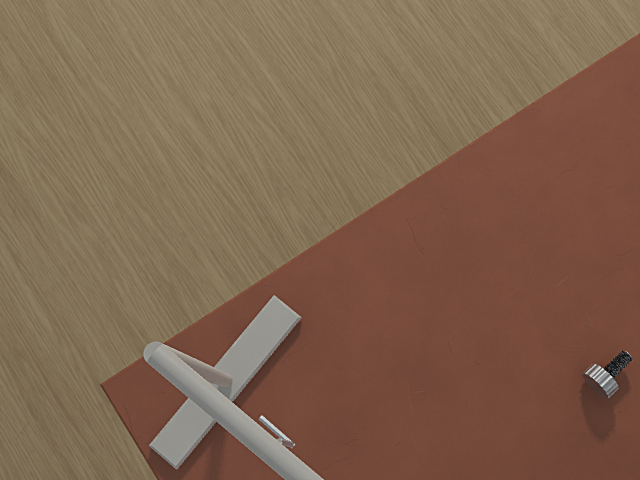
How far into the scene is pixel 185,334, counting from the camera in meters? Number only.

0.73

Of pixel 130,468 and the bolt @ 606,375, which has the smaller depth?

bolt @ 606,375

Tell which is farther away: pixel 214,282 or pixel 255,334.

pixel 214,282

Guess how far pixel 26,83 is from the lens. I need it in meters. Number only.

1.43

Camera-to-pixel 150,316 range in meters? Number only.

1.36

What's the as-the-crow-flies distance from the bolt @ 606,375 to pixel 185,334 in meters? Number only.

0.35

